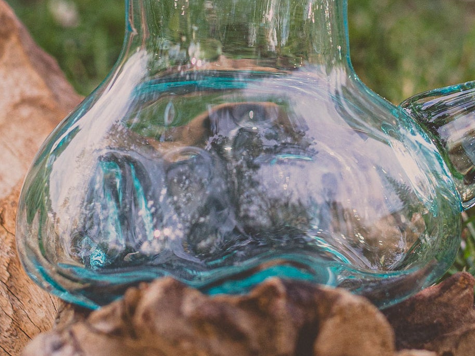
So how far away from us is the spot at pixel [172, 56] in this picture? Tell me briefly. Answer: Around 48.3 centimetres.
Camera distance of the glass base? Tell me briefly. Answer: 45.0 centimetres or so.
What's the z-distance of the clear glass pitcher from the camera? Tell me briefly. Answer: Approximately 48.1 centimetres.
Check whether the distance from the camera to the jug belly exceeds 60 centimetres. Answer yes or no. Answer: No
What depth does the camera see the spot at pixel [364, 192] at? Tell me briefly. Answer: The spot at pixel [364, 192] sits about 47.0 centimetres away.
